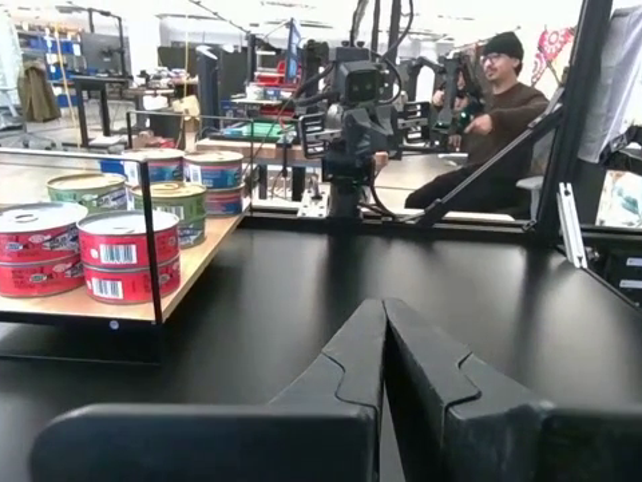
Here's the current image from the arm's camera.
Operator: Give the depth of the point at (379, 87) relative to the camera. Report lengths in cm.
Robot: The point at (379, 87) sits about 58.0 cm away.
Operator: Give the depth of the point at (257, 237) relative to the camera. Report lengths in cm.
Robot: The point at (257, 237) sits about 68.5 cm away.
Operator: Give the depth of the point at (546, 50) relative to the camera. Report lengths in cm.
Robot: The point at (546, 50) sits about 329.5 cm away.
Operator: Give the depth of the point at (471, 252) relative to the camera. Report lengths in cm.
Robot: The point at (471, 252) sits about 66.4 cm away.
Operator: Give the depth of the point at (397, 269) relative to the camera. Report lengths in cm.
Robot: The point at (397, 269) sits about 59.0 cm away.
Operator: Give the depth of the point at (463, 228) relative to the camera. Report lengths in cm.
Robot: The point at (463, 228) sits about 73.7 cm away.
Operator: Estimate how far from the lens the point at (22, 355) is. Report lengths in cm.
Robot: I'd say 38.7 cm.
